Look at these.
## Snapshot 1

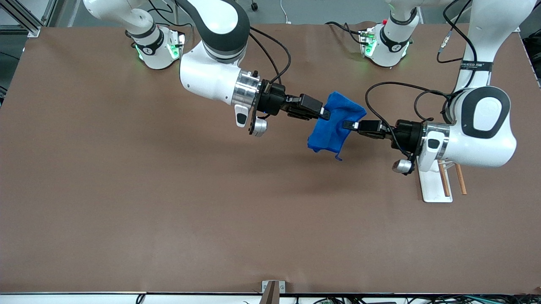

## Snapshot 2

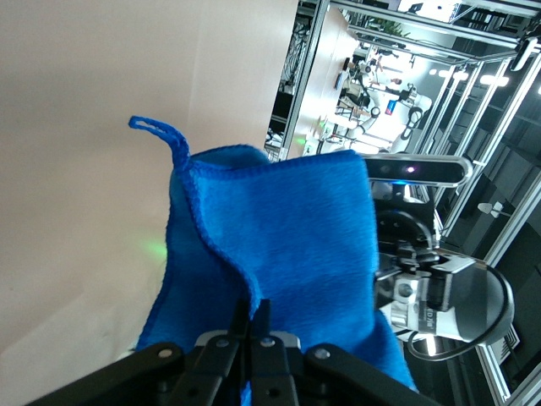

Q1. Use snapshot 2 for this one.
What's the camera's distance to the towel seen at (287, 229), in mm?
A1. 163 mm

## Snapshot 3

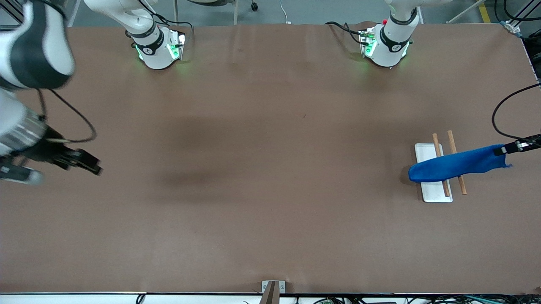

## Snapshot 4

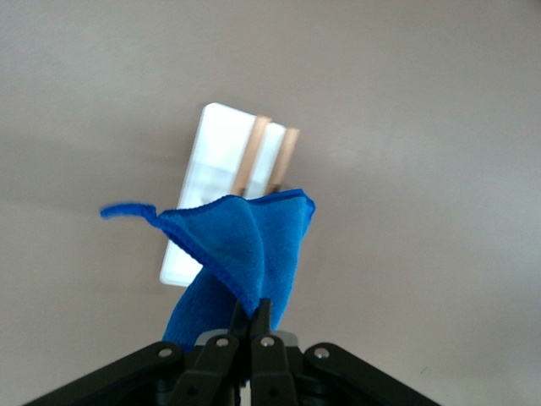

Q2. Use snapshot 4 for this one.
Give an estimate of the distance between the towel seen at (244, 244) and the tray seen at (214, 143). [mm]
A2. 210 mm

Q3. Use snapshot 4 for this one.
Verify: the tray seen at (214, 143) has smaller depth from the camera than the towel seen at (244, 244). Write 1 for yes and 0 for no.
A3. 0

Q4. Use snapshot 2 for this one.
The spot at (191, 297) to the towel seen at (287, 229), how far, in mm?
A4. 56 mm

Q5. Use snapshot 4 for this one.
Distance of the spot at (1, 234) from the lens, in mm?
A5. 363 mm

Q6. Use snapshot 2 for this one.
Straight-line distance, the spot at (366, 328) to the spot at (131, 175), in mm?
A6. 639 mm

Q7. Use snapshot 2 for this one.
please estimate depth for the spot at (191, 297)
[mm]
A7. 154 mm

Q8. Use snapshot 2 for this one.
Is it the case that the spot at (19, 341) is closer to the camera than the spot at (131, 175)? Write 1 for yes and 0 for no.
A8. 1

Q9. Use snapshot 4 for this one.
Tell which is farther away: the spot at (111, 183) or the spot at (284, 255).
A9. The spot at (111, 183)

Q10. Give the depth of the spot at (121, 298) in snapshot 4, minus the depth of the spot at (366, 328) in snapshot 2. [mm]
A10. 265 mm

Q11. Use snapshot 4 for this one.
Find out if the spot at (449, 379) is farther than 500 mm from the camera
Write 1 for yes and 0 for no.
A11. 1

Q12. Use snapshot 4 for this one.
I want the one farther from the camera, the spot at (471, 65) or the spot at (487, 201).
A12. The spot at (487, 201)

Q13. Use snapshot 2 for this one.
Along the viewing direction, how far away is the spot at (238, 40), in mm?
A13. 952 mm

